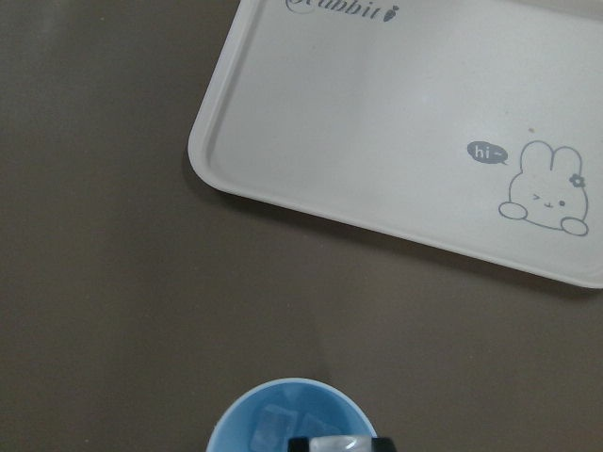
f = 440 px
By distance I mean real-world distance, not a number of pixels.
Q1. Distance of the spot at 230,374 relative to the spot at 121,429? No need to be exact.
A1. 0.07 meters.

Q2. Distance of the spot at 203,334 relative to the spot at 216,303? No need to be exact.
A2. 0.02 meters.

Q3. Distance of the spot at 31,278 relative to the spot at 499,173? No need to be exact.
A3. 0.33 meters.

Q4. Which is the far one, the spot at 207,46 or the spot at 216,303?
A4. The spot at 207,46.

Q5. i need the depth for the spot at 31,278
No need to be exact.
A5. 0.29 meters.

Q6. Need depth of the spot at 499,173 from the camera. No need to be exact.
A6. 0.30 meters.

